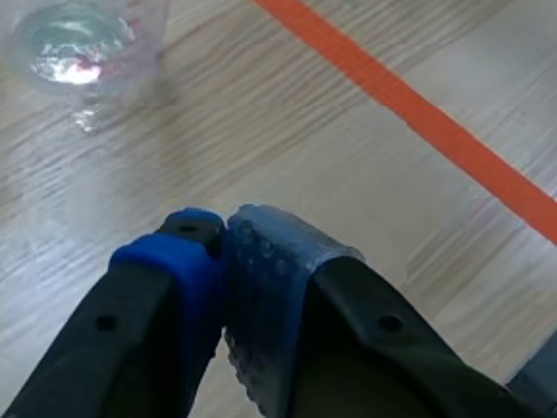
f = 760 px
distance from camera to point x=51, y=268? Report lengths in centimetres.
About 26.7 cm
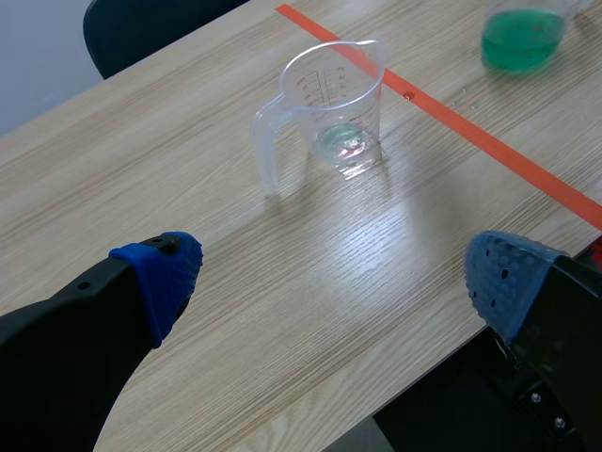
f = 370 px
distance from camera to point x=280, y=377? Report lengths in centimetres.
About 27.9 cm
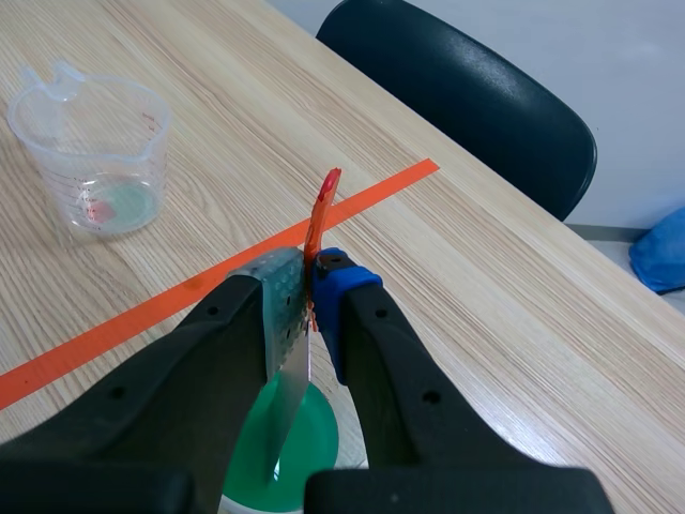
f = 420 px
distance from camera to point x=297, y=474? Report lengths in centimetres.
About 22.7 cm
